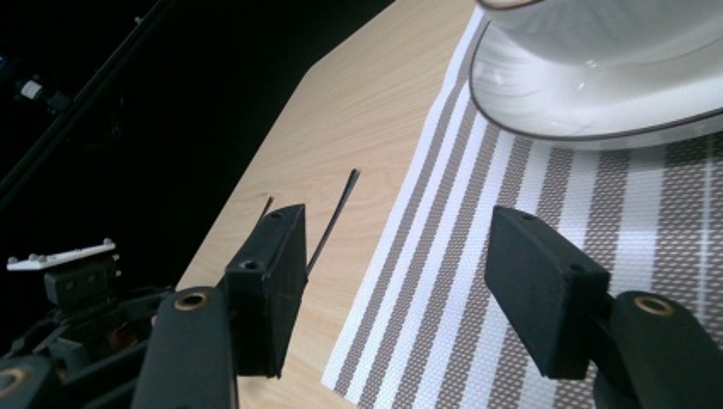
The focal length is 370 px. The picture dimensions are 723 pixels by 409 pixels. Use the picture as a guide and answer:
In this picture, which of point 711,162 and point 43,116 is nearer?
point 711,162

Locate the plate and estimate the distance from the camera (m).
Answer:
[595, 109], 0.162 m

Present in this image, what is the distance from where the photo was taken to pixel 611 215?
0.456 feet

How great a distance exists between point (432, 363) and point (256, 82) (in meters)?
1.322

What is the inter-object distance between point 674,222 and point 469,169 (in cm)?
10.5

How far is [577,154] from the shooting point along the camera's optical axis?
165 millimetres

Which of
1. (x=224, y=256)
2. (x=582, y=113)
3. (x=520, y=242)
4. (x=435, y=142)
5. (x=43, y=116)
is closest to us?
(x=520, y=242)

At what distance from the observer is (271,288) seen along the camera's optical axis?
7.1 cm

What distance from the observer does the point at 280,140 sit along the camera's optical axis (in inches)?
24.27

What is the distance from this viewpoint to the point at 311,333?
247 mm

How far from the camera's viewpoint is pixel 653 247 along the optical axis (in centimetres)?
12.3

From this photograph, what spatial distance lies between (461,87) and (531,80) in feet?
0.251

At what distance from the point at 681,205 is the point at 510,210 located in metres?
0.074

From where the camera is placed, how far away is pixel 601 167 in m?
0.153

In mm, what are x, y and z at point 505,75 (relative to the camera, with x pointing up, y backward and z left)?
(71, -204, -80)

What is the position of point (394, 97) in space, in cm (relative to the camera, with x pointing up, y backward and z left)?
(10.1, -35.3, -3.2)

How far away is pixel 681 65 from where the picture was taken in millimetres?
134

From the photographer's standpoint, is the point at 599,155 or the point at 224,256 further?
the point at 224,256

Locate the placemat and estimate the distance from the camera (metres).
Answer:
[442, 307], 0.176 metres
